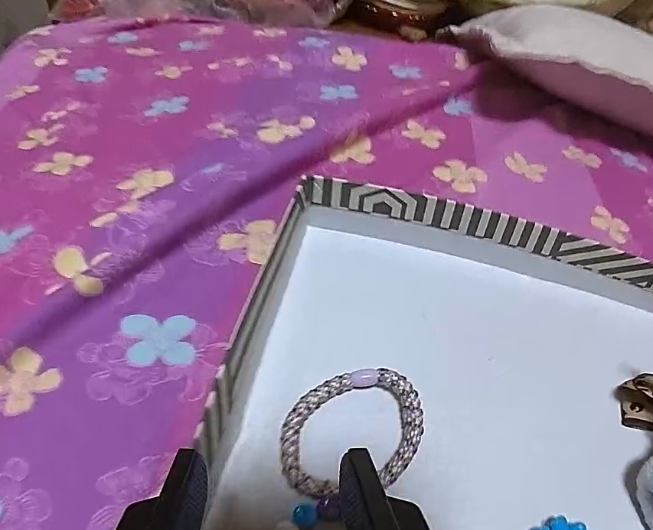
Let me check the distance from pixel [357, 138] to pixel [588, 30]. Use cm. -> 28.7
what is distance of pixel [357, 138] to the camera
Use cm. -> 34.8
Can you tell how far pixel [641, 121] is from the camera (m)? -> 0.415
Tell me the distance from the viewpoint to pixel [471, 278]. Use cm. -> 25.6
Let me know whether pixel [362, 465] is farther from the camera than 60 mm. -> Yes.
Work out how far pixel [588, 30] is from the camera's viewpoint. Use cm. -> 38.1
